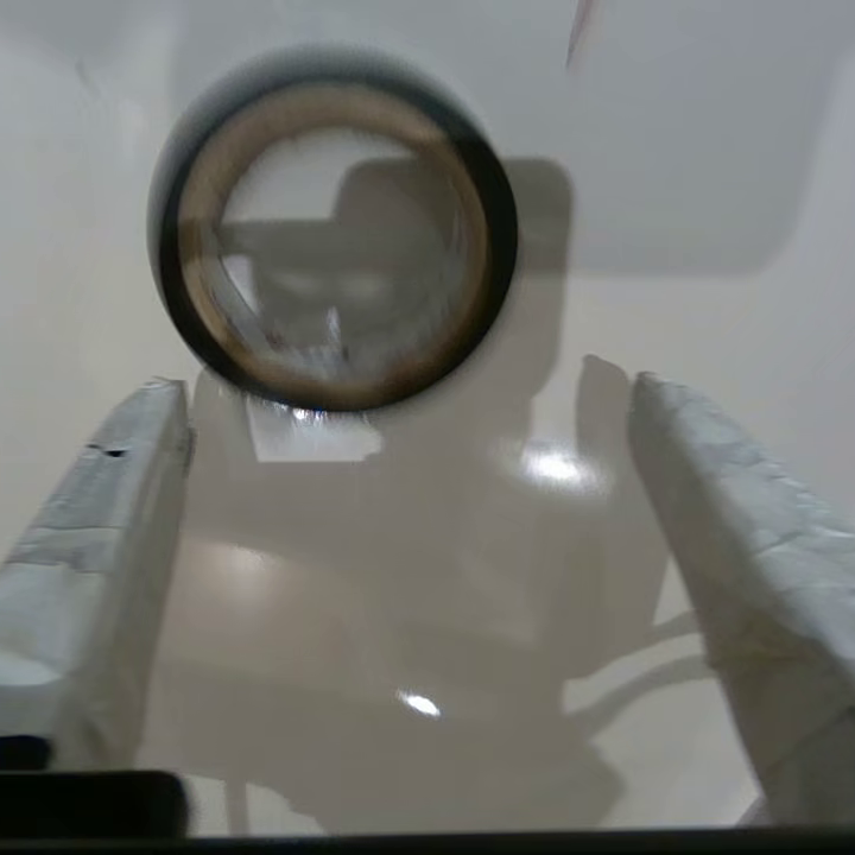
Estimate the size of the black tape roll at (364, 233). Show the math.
True size: about 6.8 cm
Opposite edges: (150, 222), (516, 242)
Size in the image = sqrt((516 - 150)^2 + (242 - 222)^2) = 367 px
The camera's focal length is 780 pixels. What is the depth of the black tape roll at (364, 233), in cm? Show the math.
Distance = focal length * true size / size in the image = 780 * 6.8 / 367 = 14.5 cm
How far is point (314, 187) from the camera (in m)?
0.150
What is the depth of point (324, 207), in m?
0.152
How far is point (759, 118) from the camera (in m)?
0.142
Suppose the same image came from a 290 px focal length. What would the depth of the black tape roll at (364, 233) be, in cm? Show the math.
Distance = focal length * true size / size in the image = 290 * 6.8 / 367 = 5.4 cm
